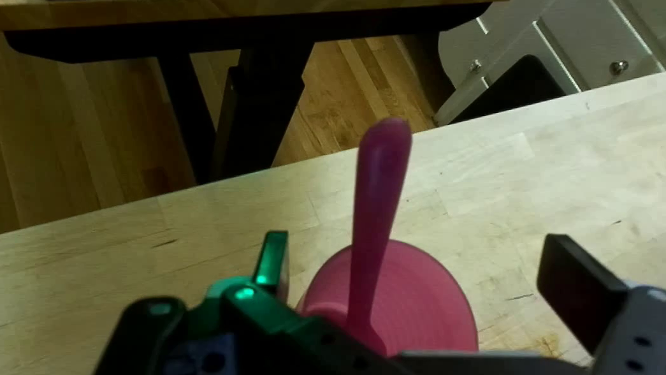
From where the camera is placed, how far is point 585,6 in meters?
1.027

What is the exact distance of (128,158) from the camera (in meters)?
1.175

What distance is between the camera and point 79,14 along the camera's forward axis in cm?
40.3

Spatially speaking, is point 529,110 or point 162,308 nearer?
point 162,308

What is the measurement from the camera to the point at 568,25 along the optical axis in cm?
107.2

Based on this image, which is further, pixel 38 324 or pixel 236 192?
pixel 236 192

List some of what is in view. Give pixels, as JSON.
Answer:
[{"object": "dark pink spatula", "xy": [378, 189]}]

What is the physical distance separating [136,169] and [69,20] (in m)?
0.814

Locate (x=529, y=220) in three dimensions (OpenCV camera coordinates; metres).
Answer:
(0.143, 0.024, 0.342)

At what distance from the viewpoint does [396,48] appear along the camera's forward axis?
5.408 ft

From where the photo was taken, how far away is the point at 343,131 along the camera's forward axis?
4.690ft

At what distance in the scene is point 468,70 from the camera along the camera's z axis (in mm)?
1370

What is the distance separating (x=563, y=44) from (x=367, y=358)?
1188 mm

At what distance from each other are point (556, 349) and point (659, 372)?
0.811ft

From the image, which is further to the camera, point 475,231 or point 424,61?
point 424,61

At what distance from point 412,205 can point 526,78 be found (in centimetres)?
96.6

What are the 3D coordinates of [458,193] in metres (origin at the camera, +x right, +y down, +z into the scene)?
(0.088, 0.004, 0.330)

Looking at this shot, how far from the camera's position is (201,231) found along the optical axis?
10.21 inches
